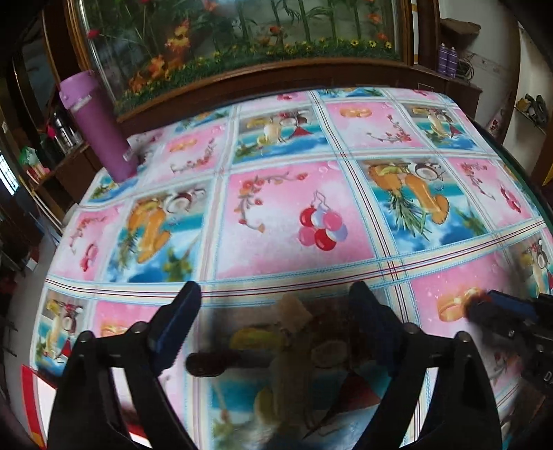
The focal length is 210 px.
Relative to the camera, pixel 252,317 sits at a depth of 0.136 m.
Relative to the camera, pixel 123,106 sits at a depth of 0.850 m.
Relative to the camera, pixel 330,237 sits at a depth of 0.164 m.
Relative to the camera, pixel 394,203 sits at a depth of 0.174 m.
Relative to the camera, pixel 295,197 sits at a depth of 0.197 m.
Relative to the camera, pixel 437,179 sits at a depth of 0.185 m.
